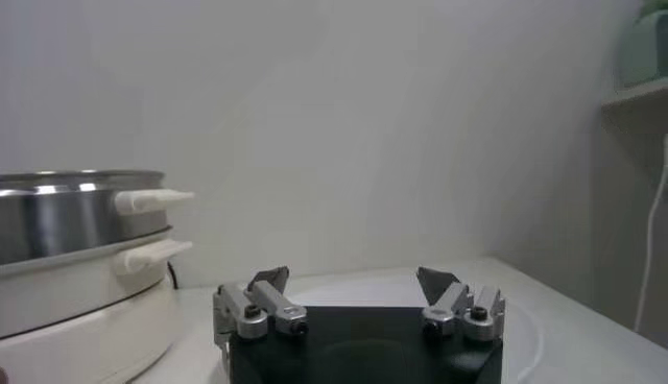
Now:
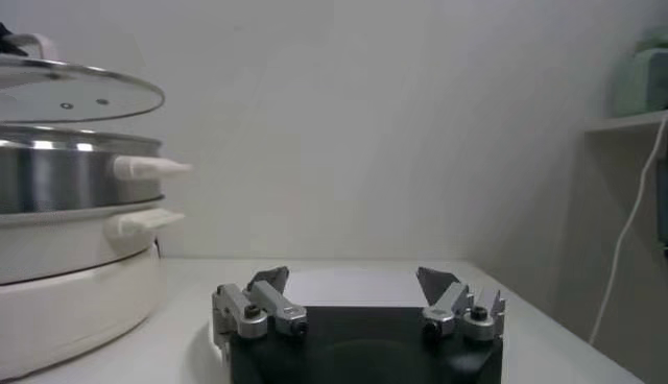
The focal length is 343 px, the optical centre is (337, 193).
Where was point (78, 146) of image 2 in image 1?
[81, 187]
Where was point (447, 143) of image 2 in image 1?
[453, 139]
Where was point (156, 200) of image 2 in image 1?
[162, 232]
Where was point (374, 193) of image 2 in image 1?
[385, 199]
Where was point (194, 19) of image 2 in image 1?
[187, 51]
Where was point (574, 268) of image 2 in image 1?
[607, 252]
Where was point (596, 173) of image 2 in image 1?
[615, 150]
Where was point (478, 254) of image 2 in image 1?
[502, 249]
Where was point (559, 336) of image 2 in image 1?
[601, 327]
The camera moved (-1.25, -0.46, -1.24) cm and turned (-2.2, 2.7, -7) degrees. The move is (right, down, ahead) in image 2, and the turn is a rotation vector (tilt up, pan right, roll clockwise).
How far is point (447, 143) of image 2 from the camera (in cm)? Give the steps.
Same point in image 1: (453, 139)
Lens distortion: small
Without the rotation = (453, 139) rotated by (2.2, -2.7, 7) degrees = (442, 140)
Parallax in x = 442 − 447 = -5 px, too small to triangulate
Depth by eye ≈ 70.7 cm
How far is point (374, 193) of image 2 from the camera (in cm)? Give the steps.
Same point in image 1: (385, 199)
Lens distortion: small
Without the rotation = (385, 199) rotated by (2.2, -2.7, 7) degrees = (368, 191)
Parallax in x = 368 − 374 = -6 px, too small to triangulate
Depth by eye ≈ 71.0 cm
